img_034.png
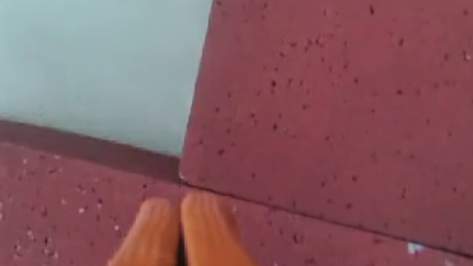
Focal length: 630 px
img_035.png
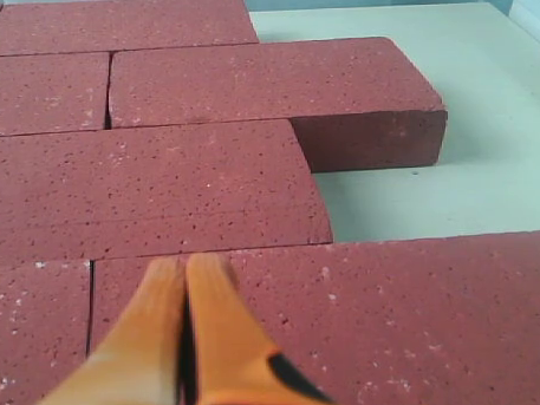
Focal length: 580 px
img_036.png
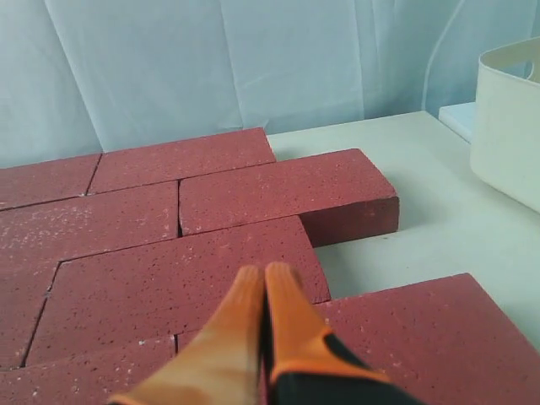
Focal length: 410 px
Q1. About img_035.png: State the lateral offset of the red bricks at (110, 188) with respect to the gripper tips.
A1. 44 mm to the left.

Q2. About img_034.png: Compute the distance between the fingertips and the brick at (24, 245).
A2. Around 148 mm.

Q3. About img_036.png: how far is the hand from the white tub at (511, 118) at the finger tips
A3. Around 415 mm.

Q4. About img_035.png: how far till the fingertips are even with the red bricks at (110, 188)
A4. Around 208 mm.

